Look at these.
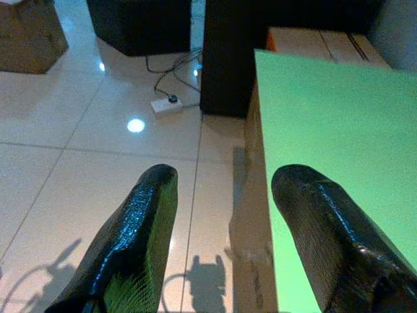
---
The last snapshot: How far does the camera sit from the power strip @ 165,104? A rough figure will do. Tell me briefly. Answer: Its depth is about 111 cm.
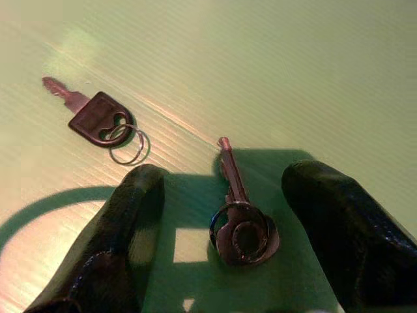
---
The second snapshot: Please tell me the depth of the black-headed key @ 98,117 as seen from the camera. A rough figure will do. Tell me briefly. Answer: Roughly 11 cm.
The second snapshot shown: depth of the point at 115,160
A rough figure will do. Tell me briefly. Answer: The point at 115,160 sits about 11 cm away.
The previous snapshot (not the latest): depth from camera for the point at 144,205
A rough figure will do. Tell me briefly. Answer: The point at 144,205 sits about 7 cm away.
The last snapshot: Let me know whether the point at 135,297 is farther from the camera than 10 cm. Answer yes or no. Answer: No.
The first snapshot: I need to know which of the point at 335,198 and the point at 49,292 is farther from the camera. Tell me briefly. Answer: That would be the point at 49,292.
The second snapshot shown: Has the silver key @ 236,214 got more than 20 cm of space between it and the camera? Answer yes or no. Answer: No.
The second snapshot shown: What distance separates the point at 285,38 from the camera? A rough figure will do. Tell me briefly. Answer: The depth is 13 cm.
